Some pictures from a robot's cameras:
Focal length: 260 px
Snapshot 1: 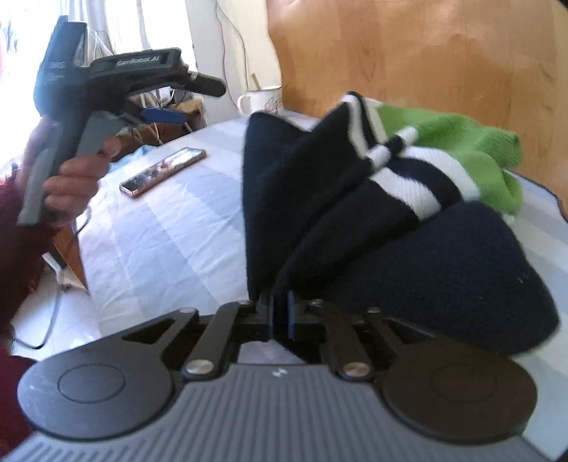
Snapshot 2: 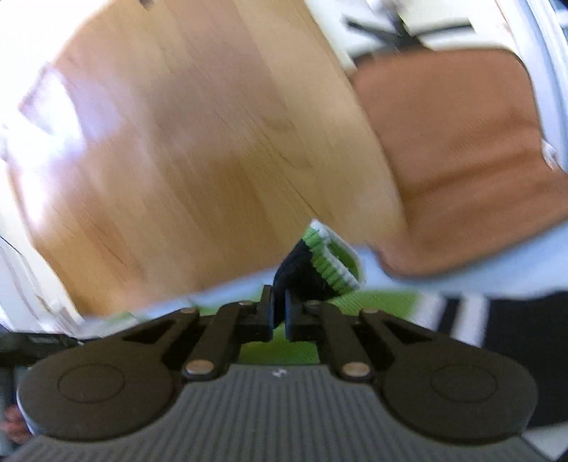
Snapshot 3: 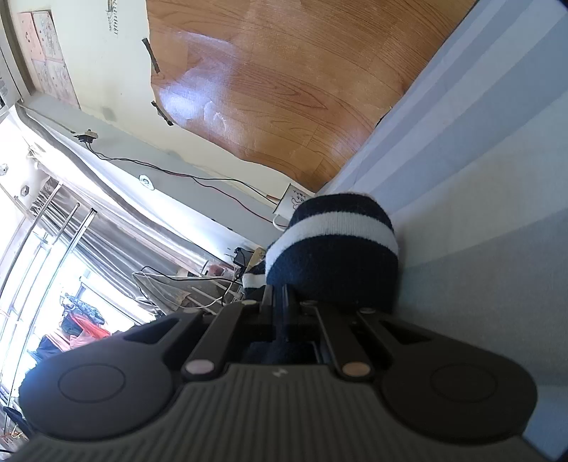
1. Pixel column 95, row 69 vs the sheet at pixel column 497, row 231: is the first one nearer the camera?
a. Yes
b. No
b. No
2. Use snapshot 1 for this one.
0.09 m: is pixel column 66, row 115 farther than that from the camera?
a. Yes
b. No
a. Yes
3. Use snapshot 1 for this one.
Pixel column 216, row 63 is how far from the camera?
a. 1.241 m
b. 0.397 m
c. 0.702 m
c. 0.702 m
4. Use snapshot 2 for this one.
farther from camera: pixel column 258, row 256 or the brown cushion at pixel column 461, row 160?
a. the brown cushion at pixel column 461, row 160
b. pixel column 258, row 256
b. pixel column 258, row 256
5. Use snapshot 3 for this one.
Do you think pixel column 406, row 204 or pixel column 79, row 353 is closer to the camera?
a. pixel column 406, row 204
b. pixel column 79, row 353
b. pixel column 79, row 353
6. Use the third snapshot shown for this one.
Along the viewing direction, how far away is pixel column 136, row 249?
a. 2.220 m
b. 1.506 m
a. 2.220 m
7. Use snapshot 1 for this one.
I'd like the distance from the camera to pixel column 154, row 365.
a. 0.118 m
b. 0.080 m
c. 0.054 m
c. 0.054 m
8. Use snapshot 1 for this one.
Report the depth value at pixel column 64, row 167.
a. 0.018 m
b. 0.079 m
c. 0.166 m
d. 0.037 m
c. 0.166 m
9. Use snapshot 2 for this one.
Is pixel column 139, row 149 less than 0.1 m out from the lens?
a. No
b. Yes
a. No
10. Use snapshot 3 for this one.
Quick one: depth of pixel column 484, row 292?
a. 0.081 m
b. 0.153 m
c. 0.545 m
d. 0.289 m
a. 0.081 m
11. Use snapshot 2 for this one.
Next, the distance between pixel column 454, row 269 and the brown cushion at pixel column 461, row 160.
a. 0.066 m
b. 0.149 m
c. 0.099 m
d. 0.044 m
b. 0.149 m
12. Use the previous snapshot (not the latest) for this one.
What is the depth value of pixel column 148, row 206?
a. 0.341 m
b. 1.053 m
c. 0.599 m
a. 0.341 m
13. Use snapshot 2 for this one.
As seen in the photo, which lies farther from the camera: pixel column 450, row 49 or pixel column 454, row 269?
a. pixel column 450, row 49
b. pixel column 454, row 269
a. pixel column 450, row 49
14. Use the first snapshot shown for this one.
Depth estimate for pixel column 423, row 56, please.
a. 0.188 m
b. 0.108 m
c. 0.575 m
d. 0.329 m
d. 0.329 m
